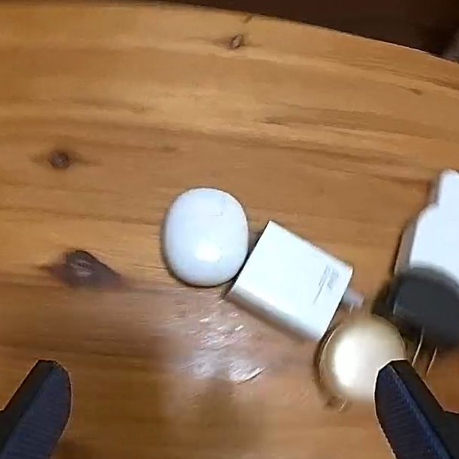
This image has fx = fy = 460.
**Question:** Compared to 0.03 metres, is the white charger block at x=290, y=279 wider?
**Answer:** yes

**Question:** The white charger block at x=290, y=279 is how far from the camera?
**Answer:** Its depth is about 23.8 centimetres.

